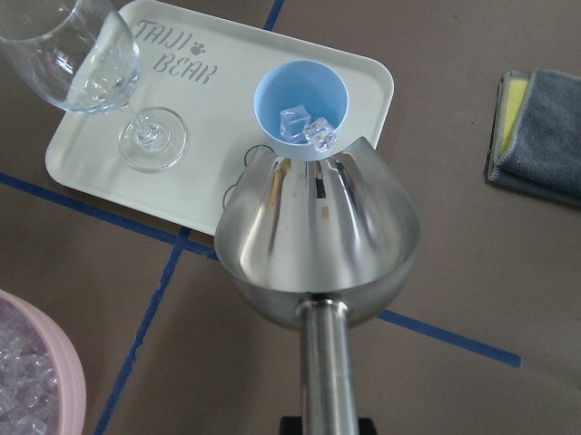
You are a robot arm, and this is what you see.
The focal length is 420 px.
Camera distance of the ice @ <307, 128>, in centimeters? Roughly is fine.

approximately 38 cm

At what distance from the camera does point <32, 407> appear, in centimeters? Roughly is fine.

approximately 32 cm

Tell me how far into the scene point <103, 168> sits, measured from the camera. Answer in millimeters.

approximately 421 mm

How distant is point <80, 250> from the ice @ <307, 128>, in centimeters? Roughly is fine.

approximately 25 cm

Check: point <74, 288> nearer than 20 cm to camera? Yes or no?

no

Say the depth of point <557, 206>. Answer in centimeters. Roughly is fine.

approximately 39 cm

